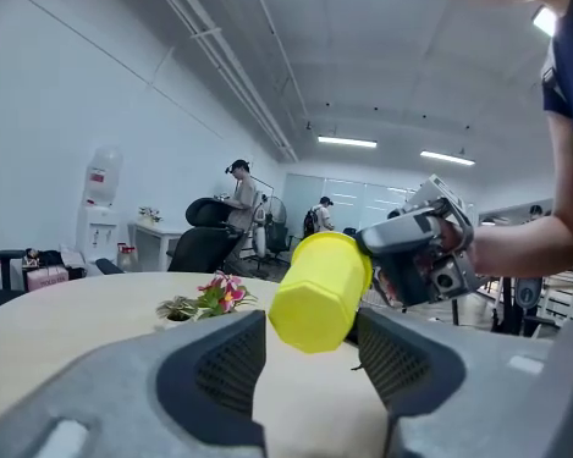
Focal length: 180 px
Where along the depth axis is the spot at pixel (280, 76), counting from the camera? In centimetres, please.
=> 283.5 centimetres.
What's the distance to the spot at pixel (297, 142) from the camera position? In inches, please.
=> I'd say 196.5 inches.
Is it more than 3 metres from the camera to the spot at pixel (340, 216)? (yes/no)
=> yes
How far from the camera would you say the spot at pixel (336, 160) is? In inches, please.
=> 178.8 inches from the camera.
